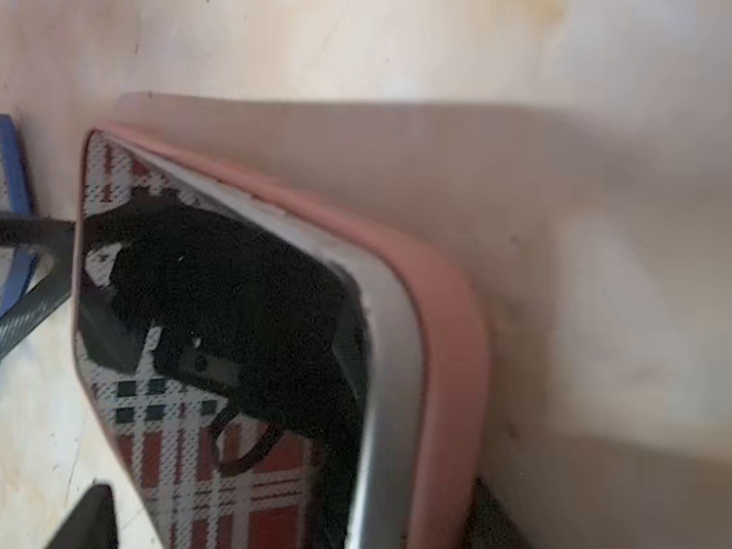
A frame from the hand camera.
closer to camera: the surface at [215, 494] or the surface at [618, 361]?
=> surface at [618, 361]
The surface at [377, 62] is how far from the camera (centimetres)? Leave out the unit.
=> 10.7
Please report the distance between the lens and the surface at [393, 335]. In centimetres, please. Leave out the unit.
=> 8.4
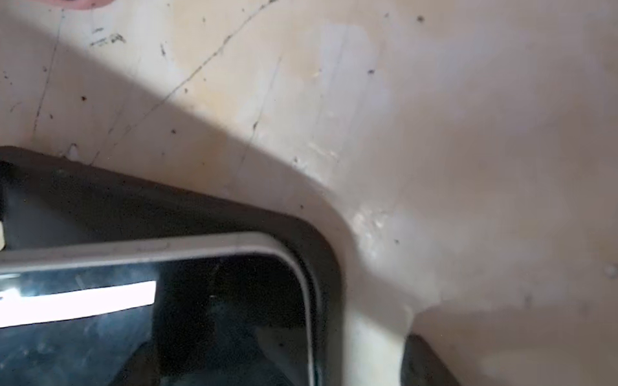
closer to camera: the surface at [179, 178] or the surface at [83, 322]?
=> surface at [83, 322]
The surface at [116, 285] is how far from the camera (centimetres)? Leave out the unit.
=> 9.7
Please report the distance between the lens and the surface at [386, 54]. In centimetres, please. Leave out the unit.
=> 8.3
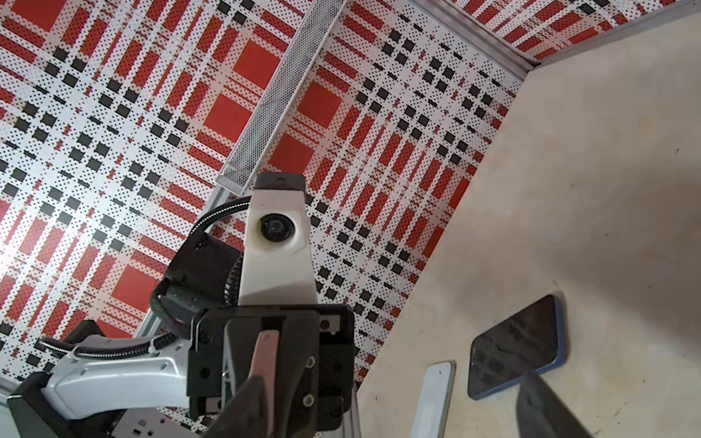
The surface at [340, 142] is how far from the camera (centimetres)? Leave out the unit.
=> 80.3
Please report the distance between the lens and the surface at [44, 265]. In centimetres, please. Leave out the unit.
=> 81.1
